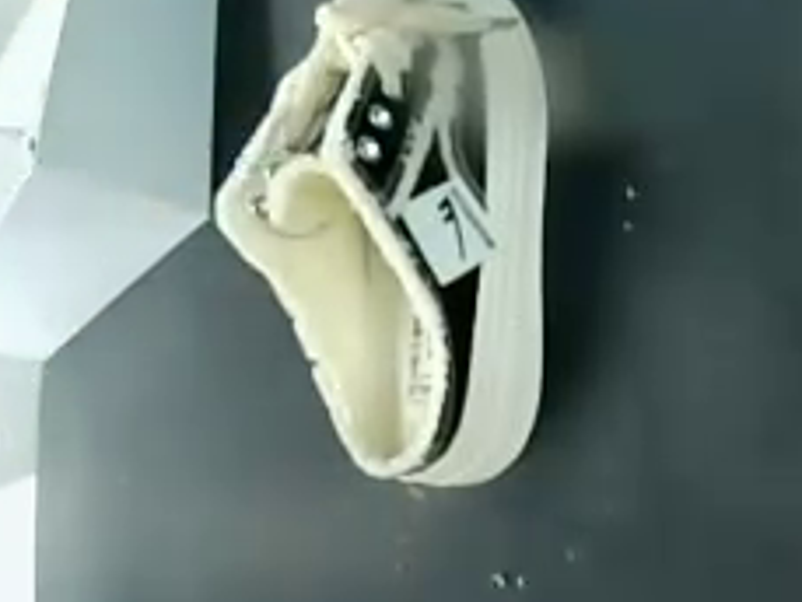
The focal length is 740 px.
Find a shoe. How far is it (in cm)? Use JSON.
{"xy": [386, 190], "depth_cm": 26.0}
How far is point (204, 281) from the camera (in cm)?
52.8
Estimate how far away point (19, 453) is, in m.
1.606
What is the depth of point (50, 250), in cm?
56.4
